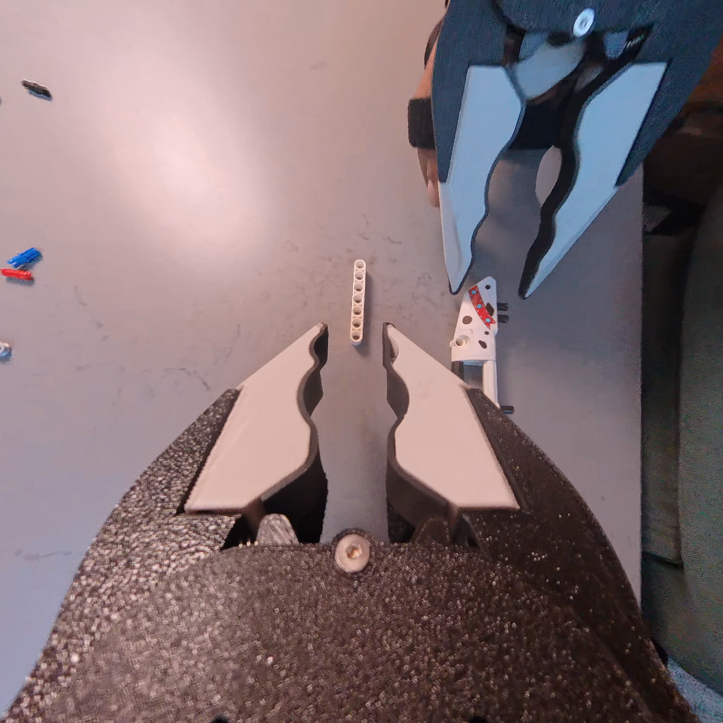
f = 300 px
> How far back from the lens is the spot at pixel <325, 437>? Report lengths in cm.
17.6 cm
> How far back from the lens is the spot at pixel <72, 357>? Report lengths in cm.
17.5 cm
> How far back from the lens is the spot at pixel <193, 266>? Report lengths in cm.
19.3 cm
